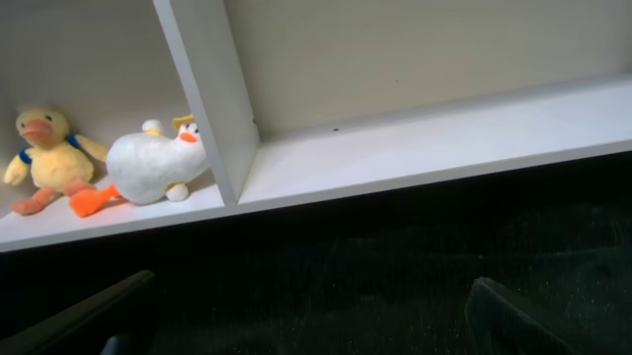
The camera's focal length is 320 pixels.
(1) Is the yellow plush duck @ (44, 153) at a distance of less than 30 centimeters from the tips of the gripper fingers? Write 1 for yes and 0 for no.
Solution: 0
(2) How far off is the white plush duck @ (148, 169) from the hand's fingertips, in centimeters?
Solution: 27.8 centimeters
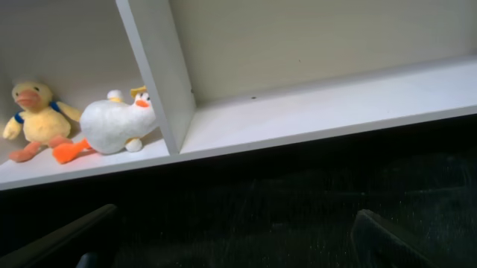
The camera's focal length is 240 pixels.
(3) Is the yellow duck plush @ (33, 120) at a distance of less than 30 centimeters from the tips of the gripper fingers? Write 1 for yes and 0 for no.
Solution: 0
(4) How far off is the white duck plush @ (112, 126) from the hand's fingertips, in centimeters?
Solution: 27.7 centimeters
